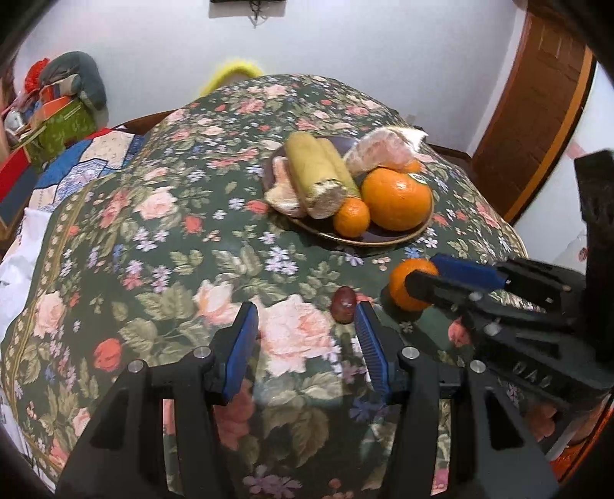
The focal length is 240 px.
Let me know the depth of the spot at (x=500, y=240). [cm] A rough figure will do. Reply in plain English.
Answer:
The z-distance from the camera to the spot at (x=500, y=240) is 26 centimetres.
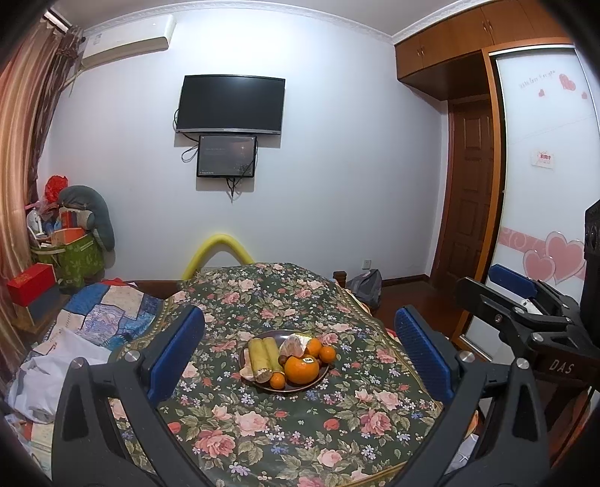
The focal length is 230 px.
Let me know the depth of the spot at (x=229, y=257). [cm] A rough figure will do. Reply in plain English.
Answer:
The z-distance from the camera to the spot at (x=229, y=257) is 165 centimetres.
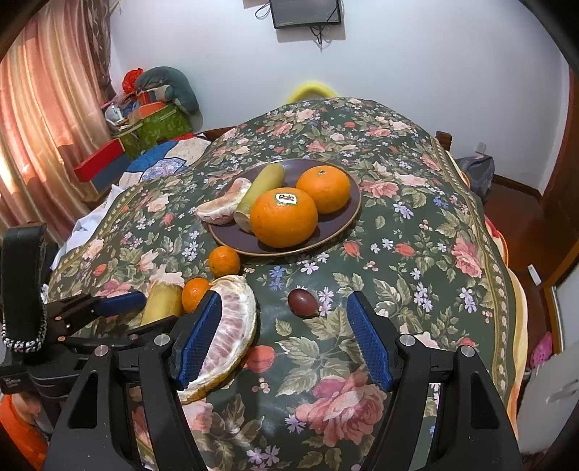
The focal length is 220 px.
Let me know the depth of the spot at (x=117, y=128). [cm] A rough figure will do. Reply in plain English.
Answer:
The z-distance from the camera to the spot at (x=117, y=128) is 121 centimetres.
